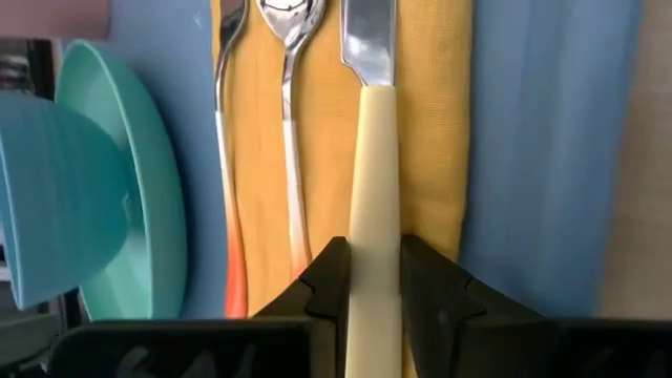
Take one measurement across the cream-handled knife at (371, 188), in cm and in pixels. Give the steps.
Physical size ~ 1.3 cm
Opposite edges: (352, 189), (398, 188)
Size in the image = sqrt((398 - 352)**2 + (189 - 188)**2) = 46 px
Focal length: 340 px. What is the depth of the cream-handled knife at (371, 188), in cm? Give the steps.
Distance from the camera = focal length * physical size / size in the image = 340 * 1.3 / 46 = 9.6 cm
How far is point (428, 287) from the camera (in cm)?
7.3
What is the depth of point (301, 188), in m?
0.13
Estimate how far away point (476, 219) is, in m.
0.10
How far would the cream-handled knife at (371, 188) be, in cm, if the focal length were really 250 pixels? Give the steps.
Distance from the camera = focal length * physical size / size in the image = 250 * 1.3 / 46 = 7.1 cm
